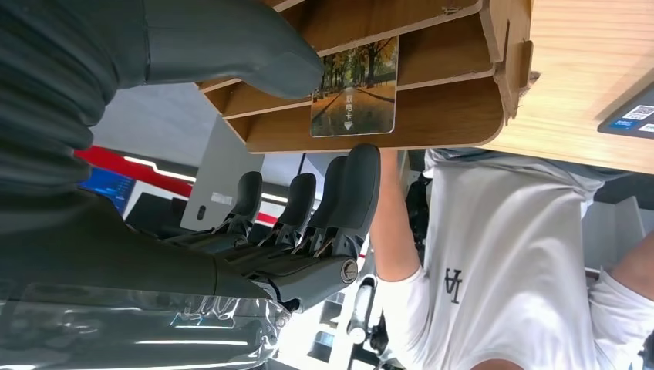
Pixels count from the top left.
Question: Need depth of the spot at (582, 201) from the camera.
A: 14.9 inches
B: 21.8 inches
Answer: B: 21.8 inches

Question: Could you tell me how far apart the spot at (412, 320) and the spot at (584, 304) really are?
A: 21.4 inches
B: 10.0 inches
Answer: B: 10.0 inches

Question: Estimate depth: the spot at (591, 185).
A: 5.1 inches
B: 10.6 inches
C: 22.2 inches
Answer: C: 22.2 inches

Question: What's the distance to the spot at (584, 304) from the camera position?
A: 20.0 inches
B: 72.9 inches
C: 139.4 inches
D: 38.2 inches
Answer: A: 20.0 inches

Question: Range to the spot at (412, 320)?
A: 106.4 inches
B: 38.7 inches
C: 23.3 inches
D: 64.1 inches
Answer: C: 23.3 inches

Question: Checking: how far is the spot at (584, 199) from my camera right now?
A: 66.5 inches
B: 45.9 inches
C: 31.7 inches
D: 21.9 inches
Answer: D: 21.9 inches

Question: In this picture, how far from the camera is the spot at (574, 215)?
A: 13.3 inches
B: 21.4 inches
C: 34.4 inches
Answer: B: 21.4 inches

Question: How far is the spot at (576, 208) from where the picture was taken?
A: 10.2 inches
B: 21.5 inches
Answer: B: 21.5 inches

